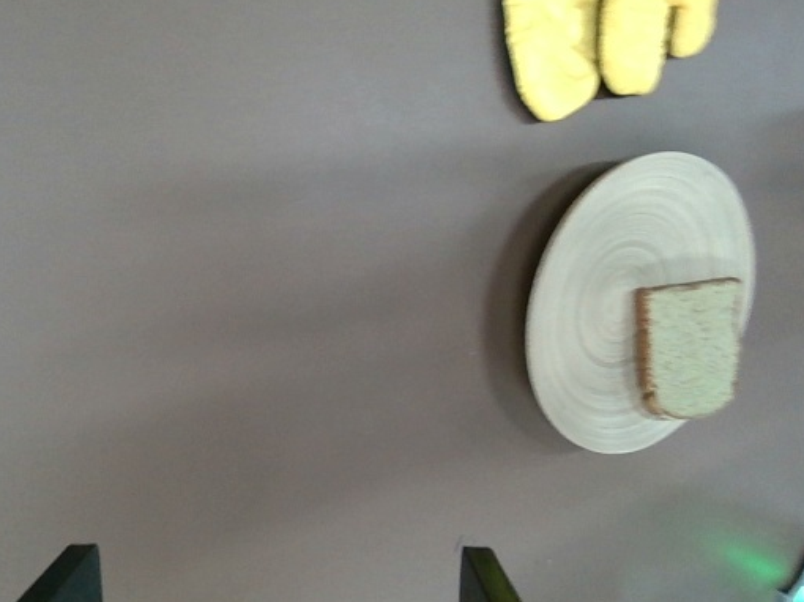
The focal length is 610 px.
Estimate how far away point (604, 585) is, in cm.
74.3
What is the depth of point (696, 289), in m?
0.622
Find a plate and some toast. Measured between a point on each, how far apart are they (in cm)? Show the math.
Plate: pixel (599, 312), depth ≈ 61.2 cm
Toast: pixel (688, 349), depth ≈ 63.0 cm
Difference across the image ≈ 10.7 cm
Depth difference = 63.0 − 61.2 = 1.8 cm
Total distance = √(difference across the image² + depth difference²) = √(10.7² + 1.8²) = 10.9 cm
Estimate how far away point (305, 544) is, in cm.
55.2
